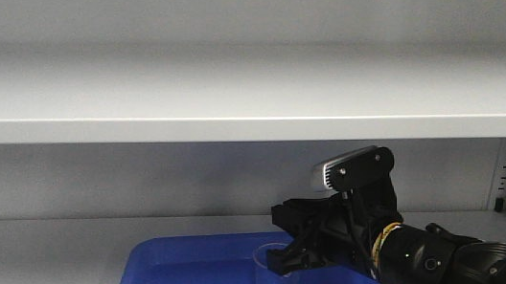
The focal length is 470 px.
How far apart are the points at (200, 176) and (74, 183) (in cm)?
20.7
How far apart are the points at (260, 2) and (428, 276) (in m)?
0.48
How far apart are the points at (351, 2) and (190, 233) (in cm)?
42.0
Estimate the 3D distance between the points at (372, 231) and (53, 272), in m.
0.47
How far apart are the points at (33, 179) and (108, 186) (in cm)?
11.7
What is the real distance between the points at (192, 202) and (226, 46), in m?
0.26
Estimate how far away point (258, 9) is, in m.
0.67
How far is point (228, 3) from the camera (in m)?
0.66
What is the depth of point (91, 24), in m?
0.67
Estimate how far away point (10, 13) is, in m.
0.65
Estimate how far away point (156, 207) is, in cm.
79.0
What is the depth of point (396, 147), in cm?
76.8
